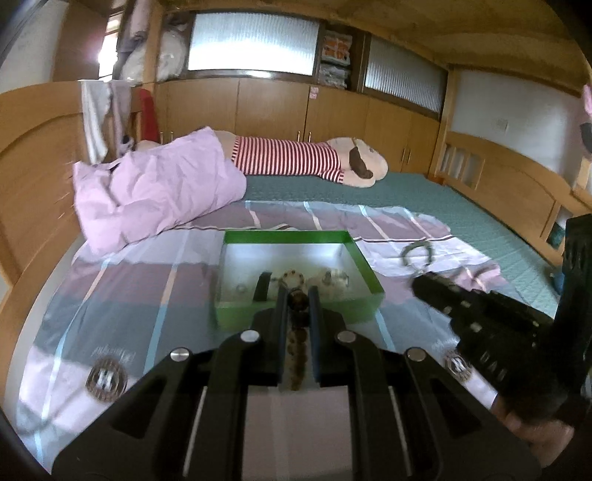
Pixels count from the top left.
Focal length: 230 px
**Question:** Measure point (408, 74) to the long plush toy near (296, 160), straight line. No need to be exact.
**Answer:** 1070 millimetres.

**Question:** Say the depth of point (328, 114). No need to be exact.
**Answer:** 1160 millimetres.

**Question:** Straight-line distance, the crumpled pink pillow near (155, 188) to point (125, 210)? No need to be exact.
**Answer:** 107 millimetres.

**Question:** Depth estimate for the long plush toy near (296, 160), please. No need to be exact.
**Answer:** 1018 millimetres.

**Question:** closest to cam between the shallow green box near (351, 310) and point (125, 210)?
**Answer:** The shallow green box near (351, 310).

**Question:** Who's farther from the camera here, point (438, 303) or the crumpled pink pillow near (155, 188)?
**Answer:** The crumpled pink pillow near (155, 188).

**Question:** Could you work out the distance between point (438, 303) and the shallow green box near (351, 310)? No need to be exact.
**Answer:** 234 millimetres.

